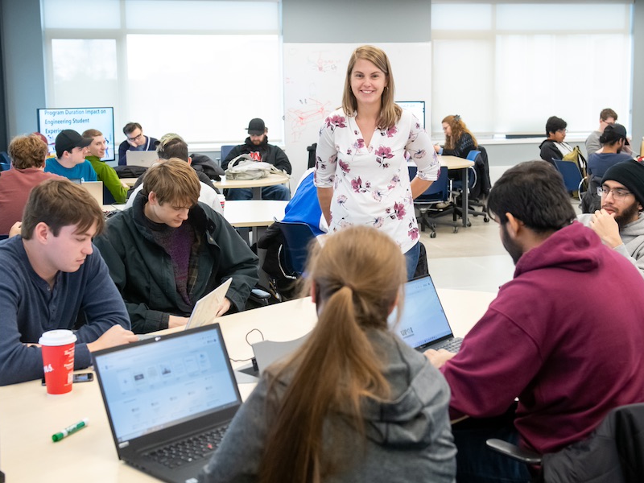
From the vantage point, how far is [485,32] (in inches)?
431

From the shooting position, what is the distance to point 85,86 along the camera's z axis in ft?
32.8

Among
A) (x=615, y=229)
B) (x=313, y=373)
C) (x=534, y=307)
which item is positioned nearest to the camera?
(x=313, y=373)

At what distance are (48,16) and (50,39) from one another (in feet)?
0.90

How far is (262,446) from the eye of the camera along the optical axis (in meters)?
1.23

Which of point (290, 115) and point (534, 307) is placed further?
point (290, 115)

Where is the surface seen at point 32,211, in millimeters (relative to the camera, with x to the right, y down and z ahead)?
(-780, -81, 2127)

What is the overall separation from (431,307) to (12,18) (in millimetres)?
8658

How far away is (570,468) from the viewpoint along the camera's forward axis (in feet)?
5.49

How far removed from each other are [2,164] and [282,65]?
3.77 m

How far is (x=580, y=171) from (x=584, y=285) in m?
6.82

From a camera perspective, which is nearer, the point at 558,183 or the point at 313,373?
the point at 313,373

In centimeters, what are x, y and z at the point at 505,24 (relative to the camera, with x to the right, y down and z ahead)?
(253, -299, 1099)

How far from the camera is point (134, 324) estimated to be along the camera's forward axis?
2.75m

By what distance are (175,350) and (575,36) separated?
1069 cm

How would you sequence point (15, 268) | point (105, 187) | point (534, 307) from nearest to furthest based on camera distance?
point (534, 307) < point (15, 268) < point (105, 187)

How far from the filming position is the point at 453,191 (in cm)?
903

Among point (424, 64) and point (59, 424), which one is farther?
point (424, 64)

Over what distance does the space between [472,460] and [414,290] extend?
551 millimetres

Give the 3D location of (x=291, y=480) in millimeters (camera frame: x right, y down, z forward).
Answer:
(-46, 365, 1214)

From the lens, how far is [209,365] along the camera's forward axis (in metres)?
1.77

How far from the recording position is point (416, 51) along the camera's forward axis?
1058 cm

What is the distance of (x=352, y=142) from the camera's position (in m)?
3.23
